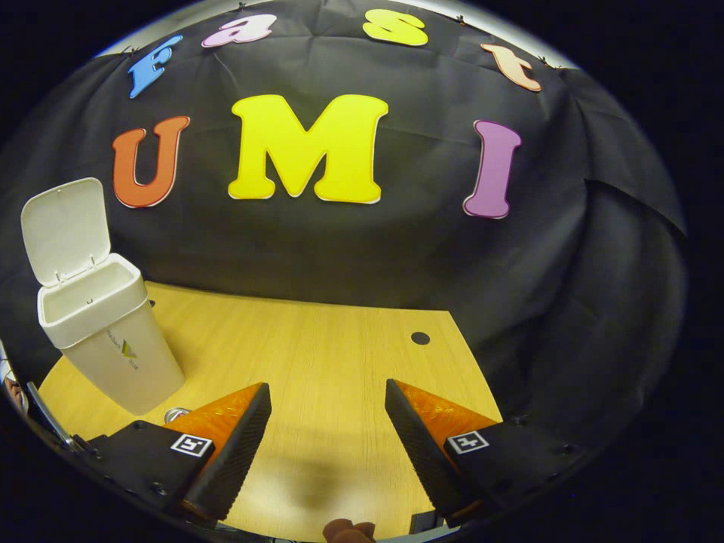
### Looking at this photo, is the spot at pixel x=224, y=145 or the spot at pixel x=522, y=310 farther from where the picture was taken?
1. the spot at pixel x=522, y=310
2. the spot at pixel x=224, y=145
1.

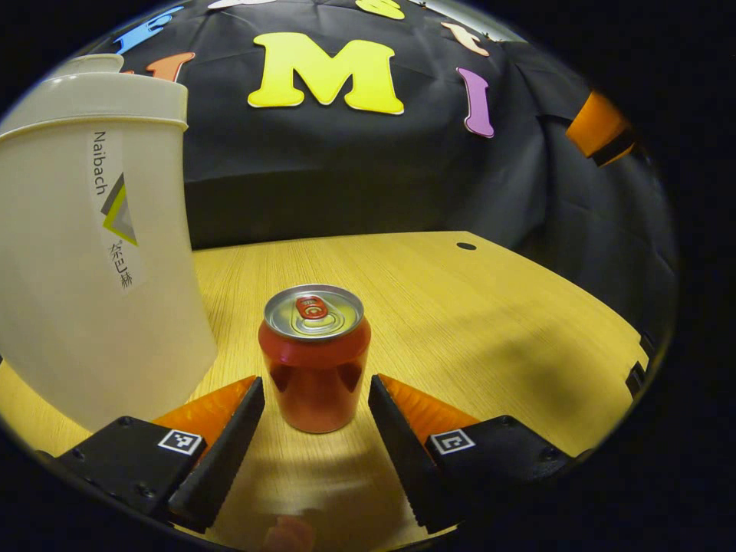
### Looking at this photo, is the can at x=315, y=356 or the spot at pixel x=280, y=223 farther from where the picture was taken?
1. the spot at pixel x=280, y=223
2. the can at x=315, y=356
1.

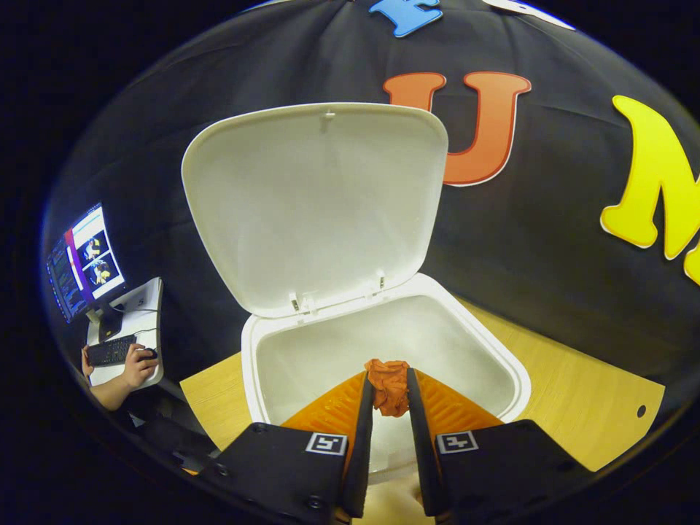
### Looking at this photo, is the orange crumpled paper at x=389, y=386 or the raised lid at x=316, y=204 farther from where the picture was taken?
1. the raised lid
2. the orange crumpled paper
1.

